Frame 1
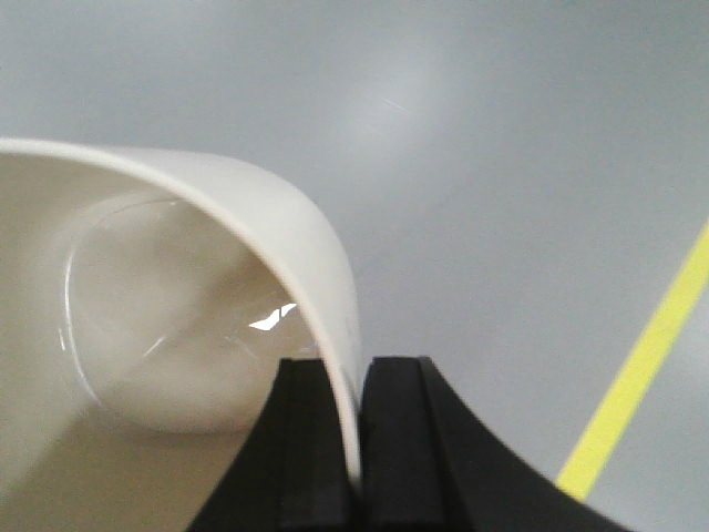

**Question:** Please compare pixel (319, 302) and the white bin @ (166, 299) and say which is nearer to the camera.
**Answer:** Pixel (319, 302).

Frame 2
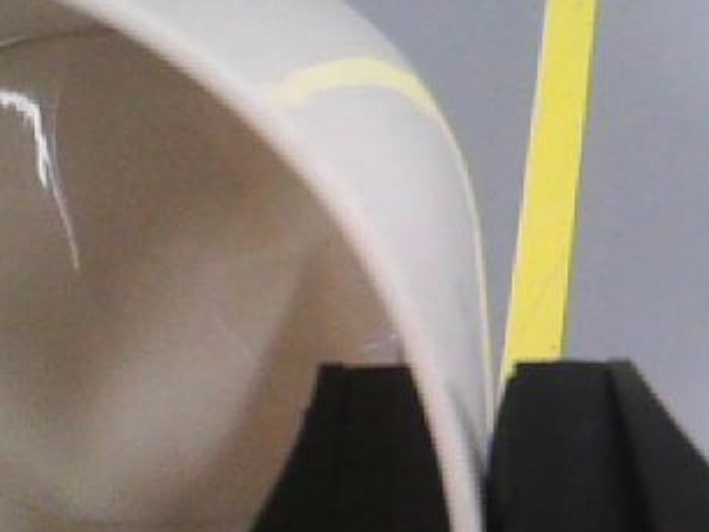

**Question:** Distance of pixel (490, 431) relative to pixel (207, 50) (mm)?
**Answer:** 42 mm.

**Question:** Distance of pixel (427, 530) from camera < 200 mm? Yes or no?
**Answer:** Yes.

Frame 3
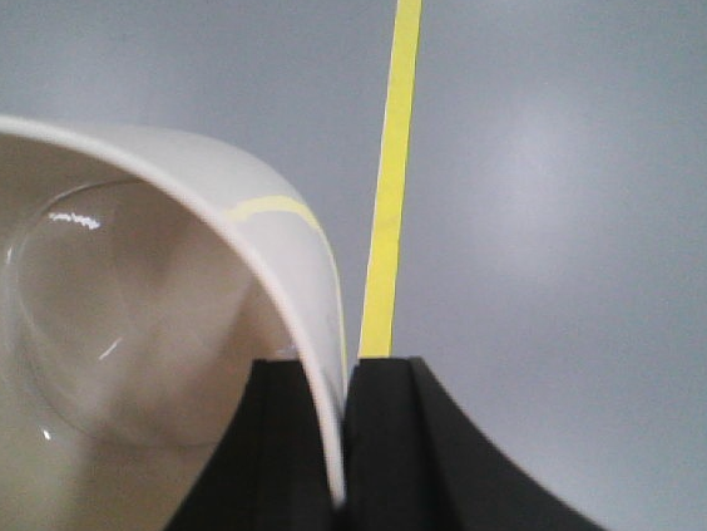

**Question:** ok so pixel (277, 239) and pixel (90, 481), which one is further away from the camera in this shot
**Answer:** Pixel (90, 481).

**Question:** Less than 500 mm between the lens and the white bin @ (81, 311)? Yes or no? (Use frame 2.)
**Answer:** Yes.

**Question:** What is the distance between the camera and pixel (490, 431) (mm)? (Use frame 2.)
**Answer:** 105 mm.

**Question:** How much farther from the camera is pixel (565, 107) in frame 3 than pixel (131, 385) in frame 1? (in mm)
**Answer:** 1117 mm.

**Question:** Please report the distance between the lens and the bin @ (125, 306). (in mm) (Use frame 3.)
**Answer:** 196 mm.

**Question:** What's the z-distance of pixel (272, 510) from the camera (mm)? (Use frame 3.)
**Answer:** 77 mm.

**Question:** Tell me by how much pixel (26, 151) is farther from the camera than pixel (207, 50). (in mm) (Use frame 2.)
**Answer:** 95 mm.

